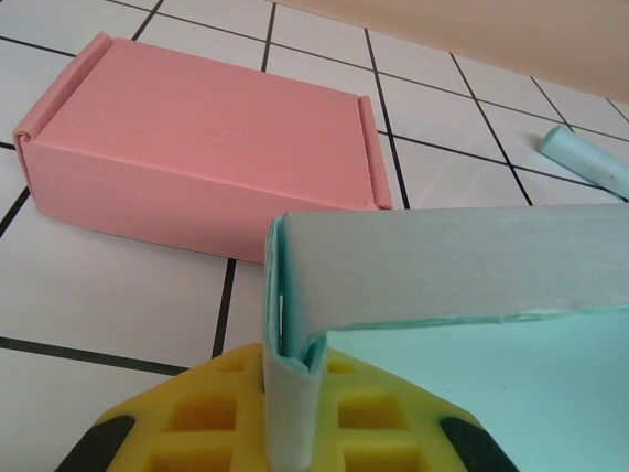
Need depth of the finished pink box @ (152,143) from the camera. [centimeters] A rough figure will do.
18 centimetres

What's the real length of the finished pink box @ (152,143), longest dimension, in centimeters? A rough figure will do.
16 centimetres

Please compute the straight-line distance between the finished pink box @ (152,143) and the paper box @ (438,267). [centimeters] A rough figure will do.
14 centimetres

